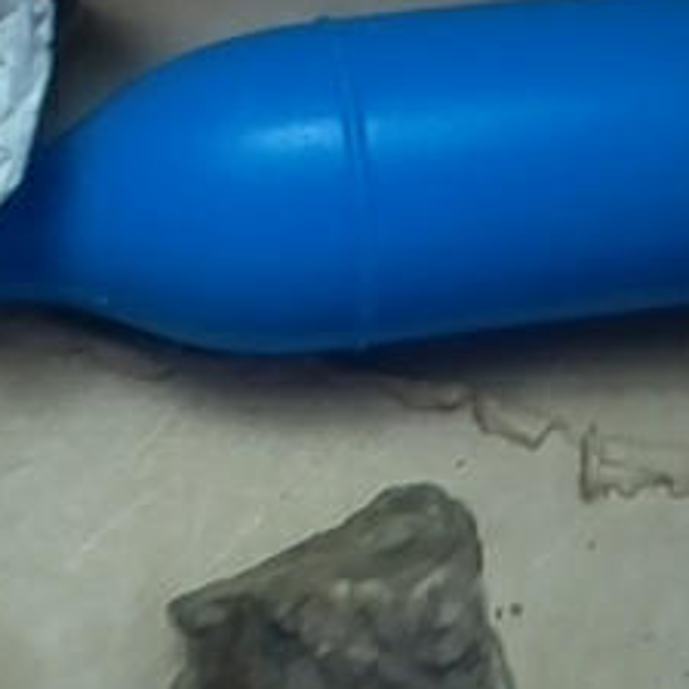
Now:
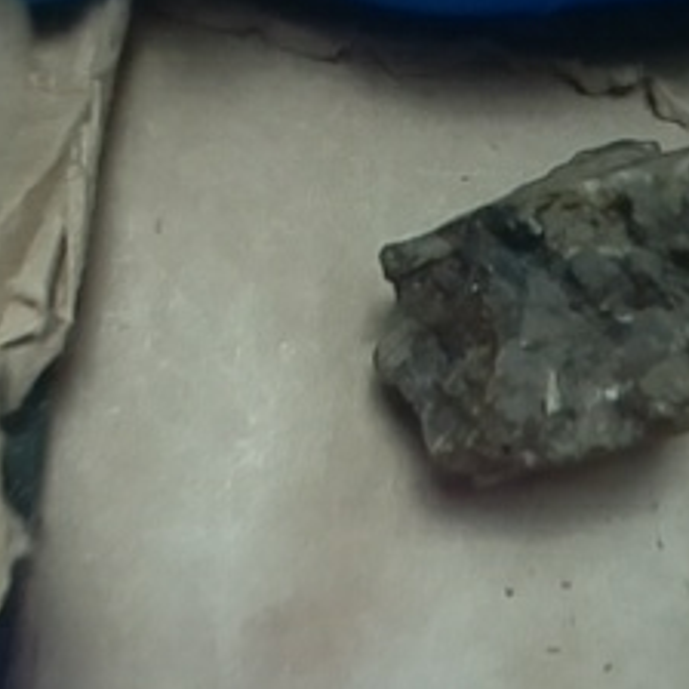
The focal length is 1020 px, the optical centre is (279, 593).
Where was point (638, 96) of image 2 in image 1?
[466, 411]
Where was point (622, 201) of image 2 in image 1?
[366, 613]
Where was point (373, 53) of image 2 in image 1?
[197, 370]
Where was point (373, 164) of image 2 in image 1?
[191, 484]
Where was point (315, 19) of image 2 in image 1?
[141, 336]
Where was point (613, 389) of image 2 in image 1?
out of view
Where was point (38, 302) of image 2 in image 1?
out of view
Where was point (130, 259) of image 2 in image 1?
out of view
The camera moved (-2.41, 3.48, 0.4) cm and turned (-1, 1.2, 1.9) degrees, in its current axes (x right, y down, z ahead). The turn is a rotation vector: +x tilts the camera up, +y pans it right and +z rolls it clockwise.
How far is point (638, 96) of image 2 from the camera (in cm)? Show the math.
Same point in image 1: (466, 411)
Lens distortion: too large to triangulate
Estimated depth ≈ 11.9 cm
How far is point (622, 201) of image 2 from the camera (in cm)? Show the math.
Same point in image 1: (366, 613)
Lens distortion: too large to triangulate
Estimated depth ≈ 8.8 cm
